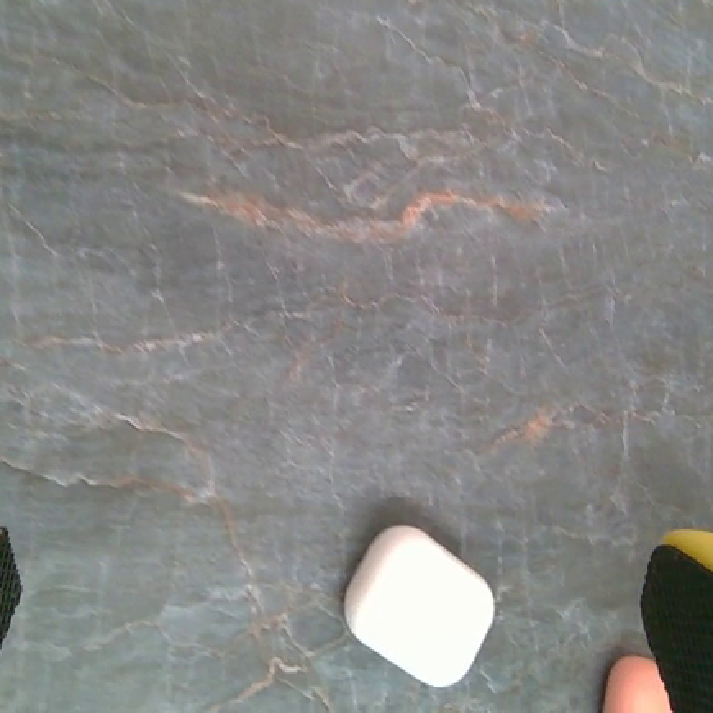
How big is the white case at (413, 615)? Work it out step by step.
True size ≈ 4.4 cm
Edge pixels: (386, 657), (453, 555)
Apparent size = √((453 - 386)² + (657 - 555)²) = 122 px
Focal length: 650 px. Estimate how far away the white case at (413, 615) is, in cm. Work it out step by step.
Depth = focal length × true size / apparent size = 650 × 4.4 / 122 = 23.4 cm
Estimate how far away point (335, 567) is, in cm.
23.8
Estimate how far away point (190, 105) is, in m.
0.229
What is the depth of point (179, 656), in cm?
20.9
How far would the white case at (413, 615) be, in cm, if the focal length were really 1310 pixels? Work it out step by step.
Depth = focal length × true size / apparent size = 1310 × 4.4 / 122 = 47.2 cm
